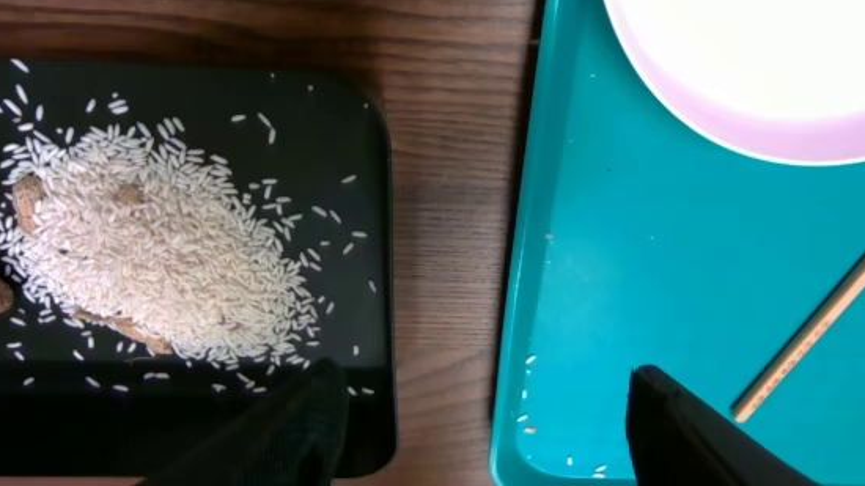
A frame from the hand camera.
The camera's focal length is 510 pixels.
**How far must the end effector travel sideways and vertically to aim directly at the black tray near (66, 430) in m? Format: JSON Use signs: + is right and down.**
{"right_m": -0.201, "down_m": 0.131}

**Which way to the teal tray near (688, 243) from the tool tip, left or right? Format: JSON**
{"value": "right"}

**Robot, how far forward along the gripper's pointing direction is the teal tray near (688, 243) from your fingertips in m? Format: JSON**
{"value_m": 0.128}

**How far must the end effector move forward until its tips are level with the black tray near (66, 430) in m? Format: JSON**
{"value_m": 0.098}

